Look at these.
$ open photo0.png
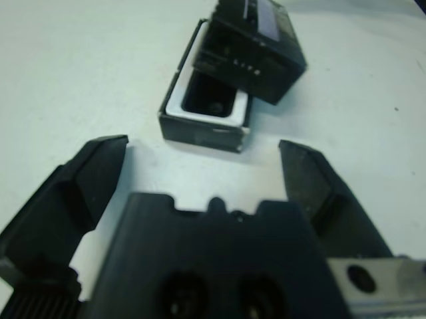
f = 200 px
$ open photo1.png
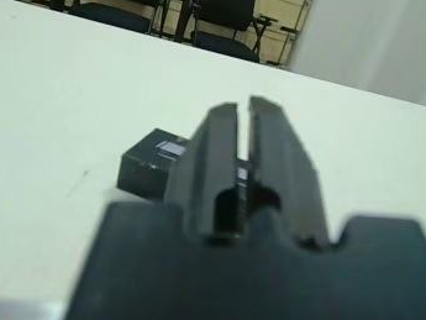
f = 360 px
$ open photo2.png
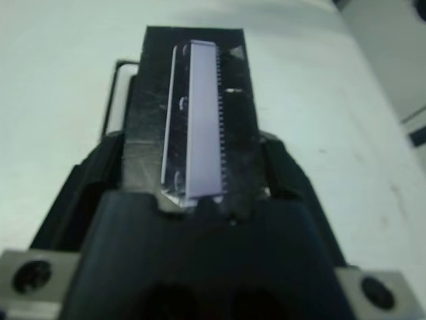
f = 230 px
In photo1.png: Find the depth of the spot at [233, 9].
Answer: 2.291 m
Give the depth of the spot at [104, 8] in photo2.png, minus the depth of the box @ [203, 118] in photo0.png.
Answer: 0.094 m
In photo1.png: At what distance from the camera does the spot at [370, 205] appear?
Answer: 0.313 m
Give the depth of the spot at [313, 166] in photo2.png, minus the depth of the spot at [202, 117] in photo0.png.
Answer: 0.077 m
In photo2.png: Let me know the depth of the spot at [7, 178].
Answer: 0.114 m
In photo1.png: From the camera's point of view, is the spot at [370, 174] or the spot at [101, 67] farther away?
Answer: the spot at [101, 67]
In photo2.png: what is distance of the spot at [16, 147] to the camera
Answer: 0.123 m
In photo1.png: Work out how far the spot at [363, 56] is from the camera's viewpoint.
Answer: 2.680 m
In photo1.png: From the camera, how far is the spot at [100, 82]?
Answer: 0.396 m
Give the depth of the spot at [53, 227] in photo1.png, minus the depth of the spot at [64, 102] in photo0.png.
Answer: 0.066 m
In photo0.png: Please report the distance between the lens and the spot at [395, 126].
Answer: 0.144 m
